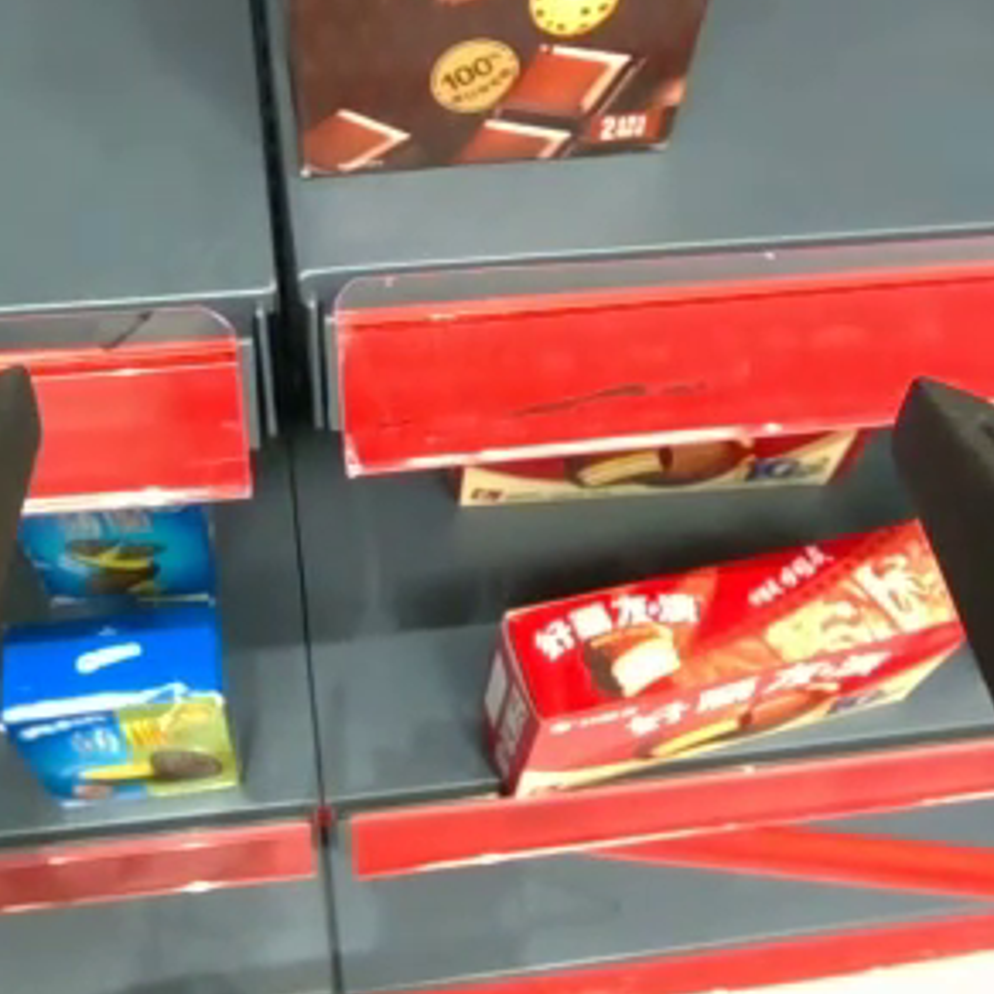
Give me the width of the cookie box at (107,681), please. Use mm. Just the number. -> 100
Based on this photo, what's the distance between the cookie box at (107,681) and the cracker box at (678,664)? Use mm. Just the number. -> 275
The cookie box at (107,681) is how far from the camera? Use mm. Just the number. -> 515
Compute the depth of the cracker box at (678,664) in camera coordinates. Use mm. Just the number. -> 551
